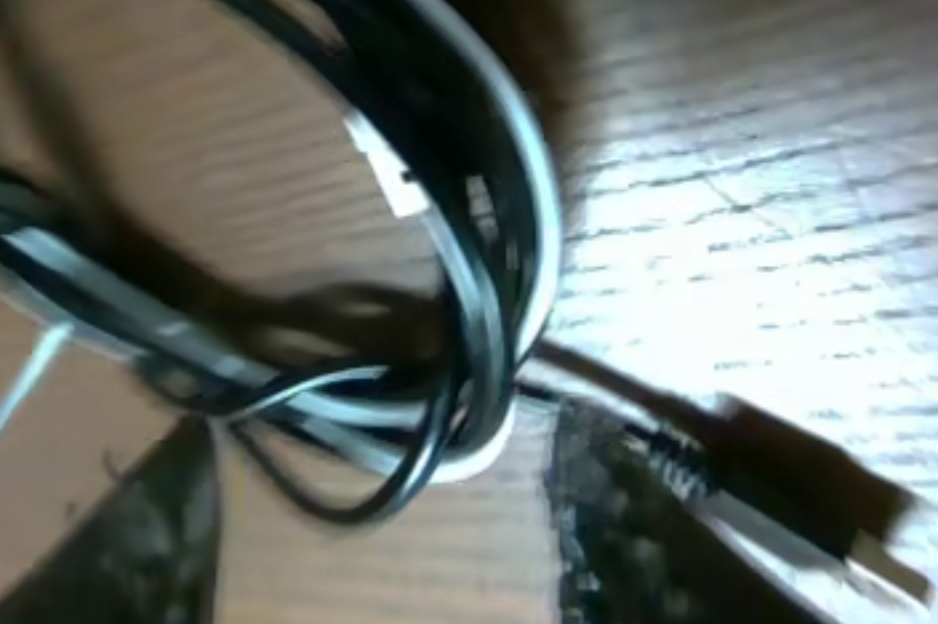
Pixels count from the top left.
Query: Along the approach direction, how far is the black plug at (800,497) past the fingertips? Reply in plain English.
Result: Moving straight along its axis, the tool tip reaches the level of the black plug at (800,497) after 1.3 inches.
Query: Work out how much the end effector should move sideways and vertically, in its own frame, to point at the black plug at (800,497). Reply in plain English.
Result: Aligning the claw with the black plug at (800,497) in the gripper's frame takes 2.8 inches to the right and 1.2 inches down.
